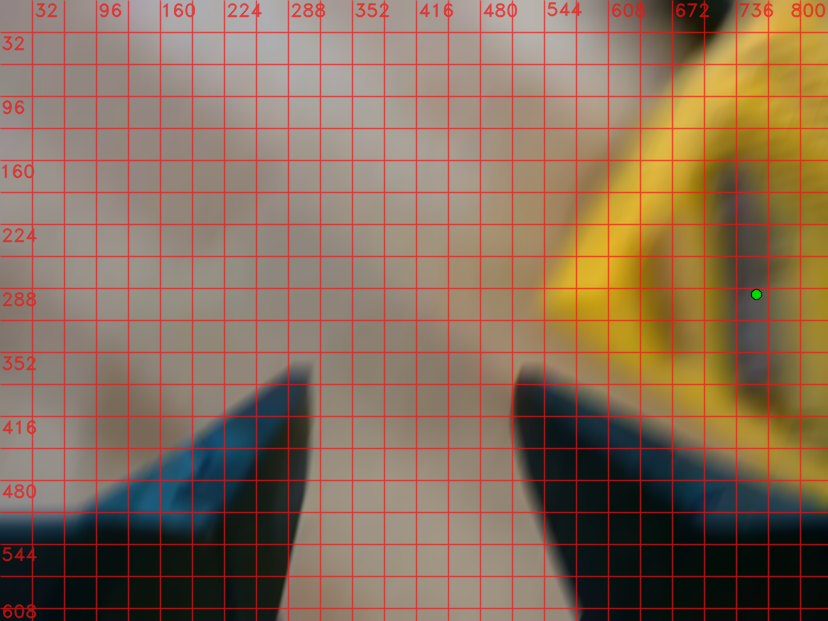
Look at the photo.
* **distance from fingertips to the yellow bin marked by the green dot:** 16.1 centimetres.
